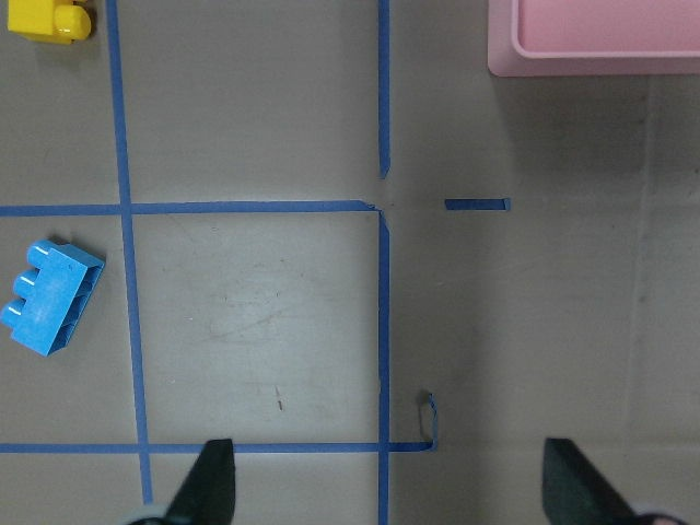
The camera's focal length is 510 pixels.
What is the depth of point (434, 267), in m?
0.489
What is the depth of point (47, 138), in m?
0.468
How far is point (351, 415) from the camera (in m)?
0.521
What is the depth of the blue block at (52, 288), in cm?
47.4
